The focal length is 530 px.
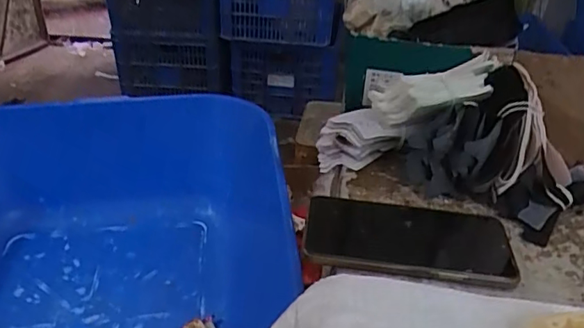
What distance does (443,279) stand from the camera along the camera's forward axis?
40.0 centimetres

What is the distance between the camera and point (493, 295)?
394 mm

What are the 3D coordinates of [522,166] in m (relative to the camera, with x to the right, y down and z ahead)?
(0.210, 0.002, 0.487)

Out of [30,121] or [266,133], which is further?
[30,121]

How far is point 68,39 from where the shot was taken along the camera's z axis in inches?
95.02

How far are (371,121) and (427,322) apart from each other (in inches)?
9.11

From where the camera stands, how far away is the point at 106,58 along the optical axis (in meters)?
2.34

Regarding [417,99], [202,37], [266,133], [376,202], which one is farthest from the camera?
[202,37]

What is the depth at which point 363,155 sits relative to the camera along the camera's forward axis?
0.54 metres

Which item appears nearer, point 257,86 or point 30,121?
point 30,121

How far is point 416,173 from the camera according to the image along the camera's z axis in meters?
0.49

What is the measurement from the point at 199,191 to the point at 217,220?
0.203 ft

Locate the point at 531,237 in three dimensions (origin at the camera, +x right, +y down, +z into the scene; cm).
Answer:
(20.2, 6.2, 45.1)

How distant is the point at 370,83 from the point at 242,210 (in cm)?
27.2

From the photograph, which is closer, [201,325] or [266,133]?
[201,325]

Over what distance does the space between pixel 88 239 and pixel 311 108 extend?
746 millimetres

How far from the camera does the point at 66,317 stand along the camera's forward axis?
0.68m

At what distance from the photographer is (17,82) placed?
2.19 m

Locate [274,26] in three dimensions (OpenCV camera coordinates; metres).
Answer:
(-0.055, -0.429, 1.661)

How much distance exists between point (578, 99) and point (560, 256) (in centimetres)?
36.7

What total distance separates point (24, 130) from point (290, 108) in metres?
1.27

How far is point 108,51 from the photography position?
7.732 ft

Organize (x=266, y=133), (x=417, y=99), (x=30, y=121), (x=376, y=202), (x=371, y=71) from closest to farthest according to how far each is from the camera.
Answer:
(x=376, y=202), (x=417, y=99), (x=371, y=71), (x=266, y=133), (x=30, y=121)
